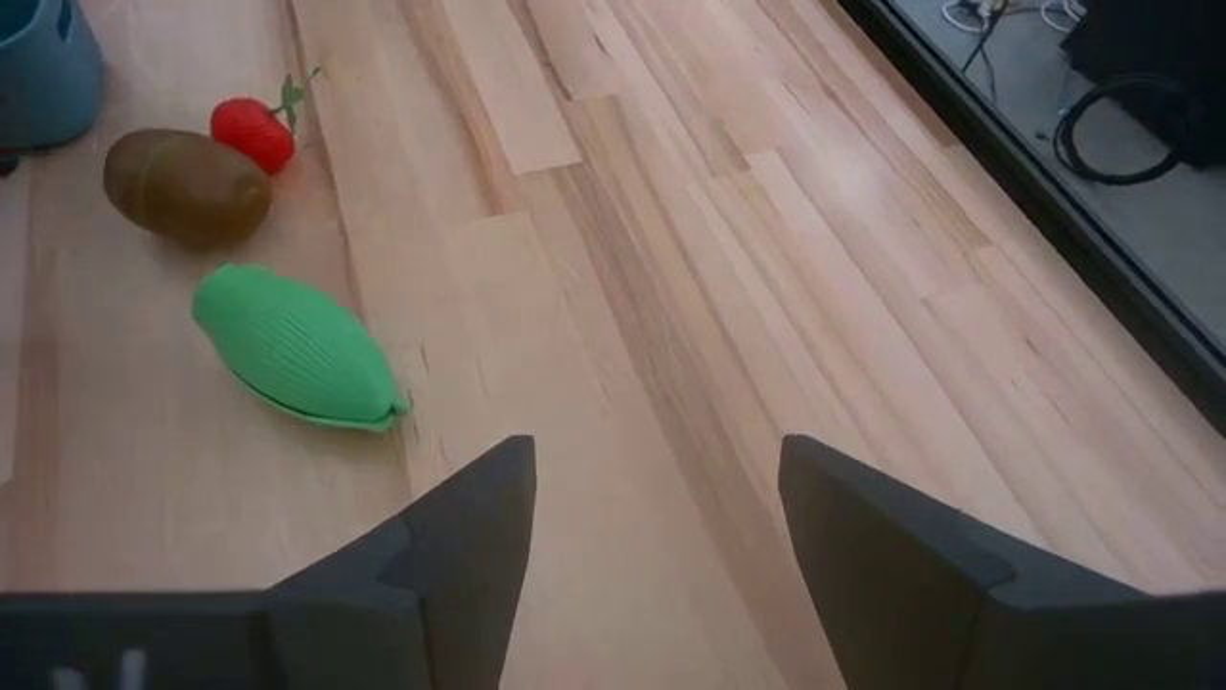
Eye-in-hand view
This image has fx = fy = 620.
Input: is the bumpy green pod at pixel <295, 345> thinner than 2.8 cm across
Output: no
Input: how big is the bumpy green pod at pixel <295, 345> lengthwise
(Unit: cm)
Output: about 9.2 cm
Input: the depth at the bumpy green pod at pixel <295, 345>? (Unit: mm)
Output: about 238 mm
